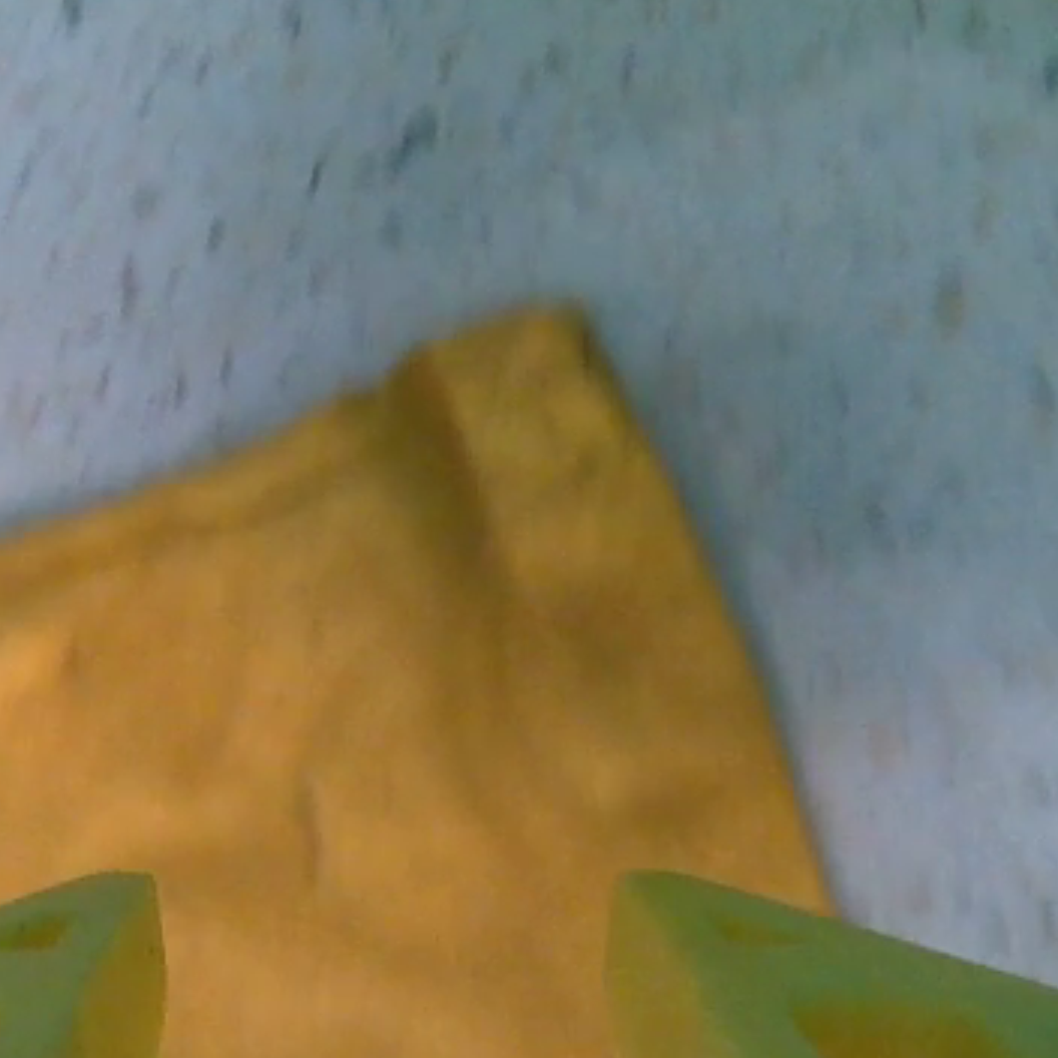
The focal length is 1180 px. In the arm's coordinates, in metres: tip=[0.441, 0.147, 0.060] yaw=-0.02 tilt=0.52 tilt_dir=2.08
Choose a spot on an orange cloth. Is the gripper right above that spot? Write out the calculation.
Orange cloth: pixel (398, 677)
Going straight down, the gripper lands at: (485, 794)
Offset right in the image ~ -0.009 m
Offset up in the image ~ 0.014 m
Image right, in the arm's axes = (cos(yaw), sin(yaw)) = (cos(-0.02), sin(-0.02)) = (1.000, -0.020)
Image up, in the arm's axes = (-sin(yaw), cos(yaw)) = (0.020, 1.000)
Move = offset right * image right + offset up * image up = -0.009 * (1.000, -0.020) + 0.014 * (0.020, 1.000) = (-0.009, 0.014) m
Target = tip + move = (0.441, 0.147) + (-0.009, 0.014) = (0.432, 0.161) m
Length of the move = sqrt((-0.009)**2 + 0.014**2) = 0.017 m
Lined up (within 0.02 m)? 0.017 < 0.02, so yes
